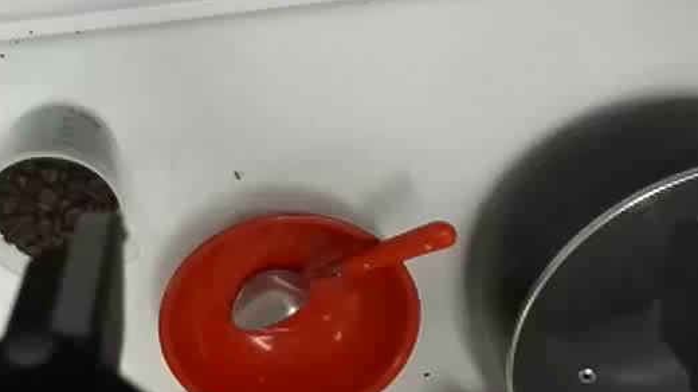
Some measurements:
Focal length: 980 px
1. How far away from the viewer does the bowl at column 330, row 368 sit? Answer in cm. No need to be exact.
about 69 cm
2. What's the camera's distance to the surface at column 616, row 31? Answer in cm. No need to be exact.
about 62 cm
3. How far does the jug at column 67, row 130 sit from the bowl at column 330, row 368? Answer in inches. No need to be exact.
about 10 in
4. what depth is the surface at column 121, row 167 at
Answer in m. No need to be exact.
about 0.62 m
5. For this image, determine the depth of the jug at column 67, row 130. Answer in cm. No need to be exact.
about 58 cm
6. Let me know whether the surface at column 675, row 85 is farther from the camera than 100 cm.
no
